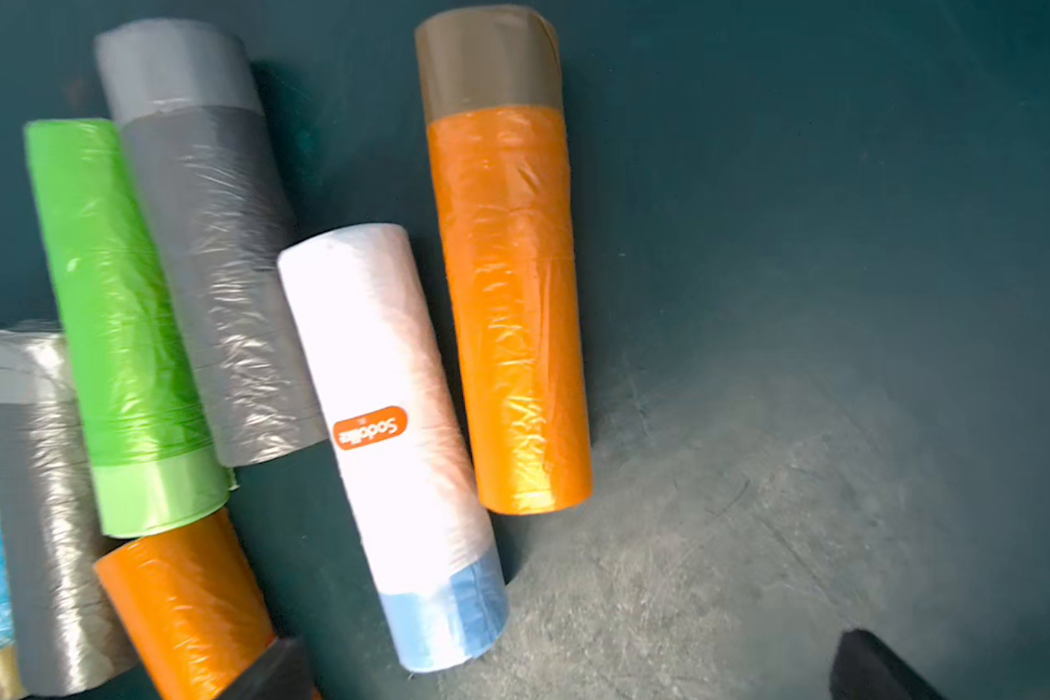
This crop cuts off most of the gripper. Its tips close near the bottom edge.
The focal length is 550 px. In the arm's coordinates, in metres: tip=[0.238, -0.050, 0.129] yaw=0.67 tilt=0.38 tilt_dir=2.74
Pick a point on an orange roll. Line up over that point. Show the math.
Orange roll: pixel (485, 49)
Where the gripper would land: (619, 469)
Error right in the image ≈ -0.038 m
Error up in the image ≈ 0.129 m
Image right, in the arm's axes = (cos(yaw), sin(yaw)) = (cos(0.67), sin(0.67)) = (0.784, 0.621)
Image up, in the arm's axes = (-sin(yaw), cos(yaw)) = (-0.621, 0.784)
Move = error right · image right + error up · image up = -0.038 · (0.784, 0.621) + 0.129 · (-0.621, 0.784) = (-0.110, 0.078) m
Target = tip + move = (0.238, -0.050) + (-0.110, 0.078) = (0.128, 0.028) m
Distance to move = √((-0.110)² + 0.078²) = 0.135 m
Lined up before moving (within 0.02 m)? 0.135 ≥ 0.02, so no
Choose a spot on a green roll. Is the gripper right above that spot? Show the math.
Green roll: pixel (159, 479)
Where the gripper would land: (619, 469)
Error right in the image ≈ -0.174 m
Error up in the image ≈ -0.004 m
Image right, in the arm's axes = (cos(yaw), sin(yaw)) = (cos(0.67), sin(0.67)) = (0.784, 0.621)
Image up, in the arm's axes = (-sin(yaw), cos(yaw)) = (-0.621, 0.784)
Move = error right · image right + error up · image up = -0.174 · (0.784, 0.621) + (-0.004) · (-0.621, 0.784) = (-0.134, -0.111) m
Target = tip + move = (0.238, -0.050) + (-0.134, -0.111) = (0.104, -0.161) m
Distance to move = √((-0.134)² + (-0.111)²) = 0.174 m
Lined up (within 0.02 m)? 0.174 ≥ 0.02, so no
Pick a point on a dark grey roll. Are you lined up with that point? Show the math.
Dark grey roll: pixel (170, 65)
Where the gripper would land: (619, 469)
Error right in the image ≈ -0.149 m
Error up in the image ≈ 0.133 m
Image right, in the arm's axes = (cos(yaw), sin(yaw)) = (cos(0.67), sin(0.67)) = (0.784, 0.621)
Image up, in the arm's axes = (-sin(yaw), cos(yaw)) = (-0.621, 0.784)
Move = error right · image right + error up · image up = -0.149 · (0.784, 0.621) + 0.133 · (-0.621, 0.784) = (-0.199, 0.012) m
Target = tip + move = (0.238, -0.050) + (-0.199, 0.012) = (0.039, -0.038) m
Distance to move = √((-0.199)² + 0.012²) = 0.199 m
Lined up (within 0.02 m)? 0.199 ≥ 0.02, so no
